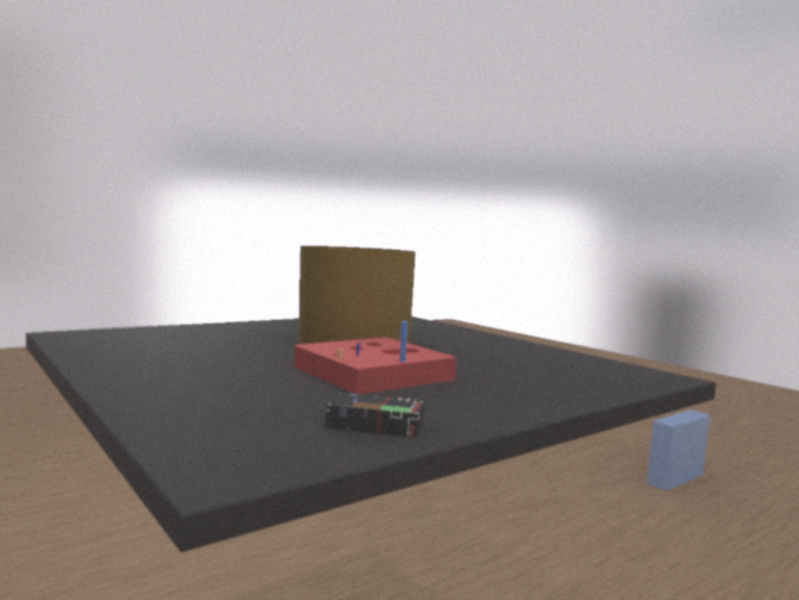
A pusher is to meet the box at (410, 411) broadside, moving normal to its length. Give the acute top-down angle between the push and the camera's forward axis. 10°
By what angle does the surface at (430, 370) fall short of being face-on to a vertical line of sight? 90°
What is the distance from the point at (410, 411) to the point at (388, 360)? 21.1 cm
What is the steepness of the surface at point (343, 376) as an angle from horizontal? 90°
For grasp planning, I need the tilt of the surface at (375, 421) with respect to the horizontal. 90°
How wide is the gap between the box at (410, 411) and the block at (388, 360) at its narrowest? 8.6 cm
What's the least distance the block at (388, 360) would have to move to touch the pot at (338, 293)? 2.1 cm
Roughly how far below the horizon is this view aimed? 6°
